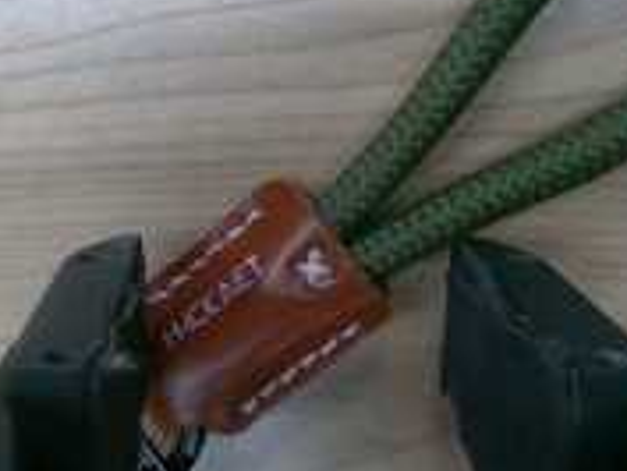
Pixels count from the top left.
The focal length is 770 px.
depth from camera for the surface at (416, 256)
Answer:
9.7 cm
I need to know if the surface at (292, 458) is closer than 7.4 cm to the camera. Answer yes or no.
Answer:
no
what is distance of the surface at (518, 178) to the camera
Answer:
9.0 cm
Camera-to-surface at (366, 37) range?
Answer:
10.6 cm
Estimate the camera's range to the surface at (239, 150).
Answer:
11.1 cm
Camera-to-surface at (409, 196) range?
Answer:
11.1 cm
